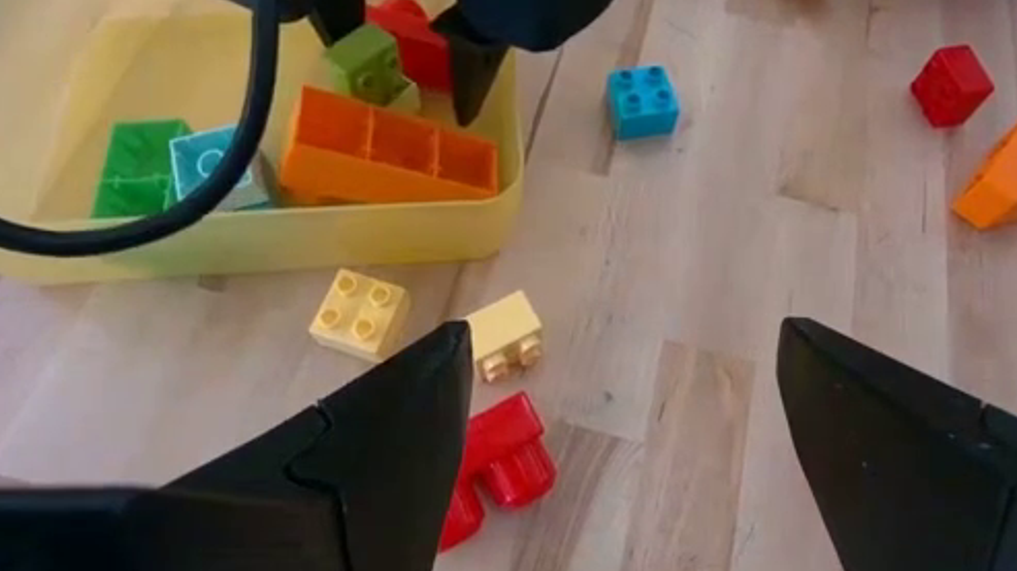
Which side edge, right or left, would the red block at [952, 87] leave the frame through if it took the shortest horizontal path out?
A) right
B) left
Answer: A)
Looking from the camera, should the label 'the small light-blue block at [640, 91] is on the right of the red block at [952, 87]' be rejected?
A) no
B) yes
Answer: B)
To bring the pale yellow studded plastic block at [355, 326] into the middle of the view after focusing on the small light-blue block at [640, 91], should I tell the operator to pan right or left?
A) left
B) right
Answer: A)
